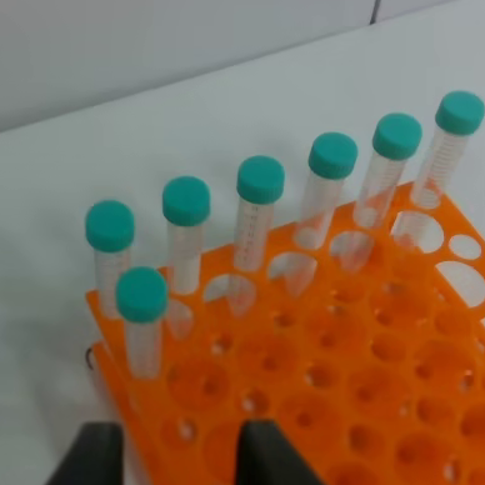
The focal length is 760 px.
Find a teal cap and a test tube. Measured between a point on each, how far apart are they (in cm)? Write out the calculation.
Teal cap: pixel (460, 111), depth ≈ 36.0 cm
Test tube: pixel (110, 220), depth ≈ 31.6 cm
Offset across the image ≈ 17.1 cm
Depth offset = 36.0 − 31.6 = 4.4 cm
Distance = √(offset across the image² + depth offset²) = √(17.1² + 4.4²) = 17.7 cm
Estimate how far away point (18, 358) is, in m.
0.413
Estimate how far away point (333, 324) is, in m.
0.382
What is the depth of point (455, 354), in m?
0.371
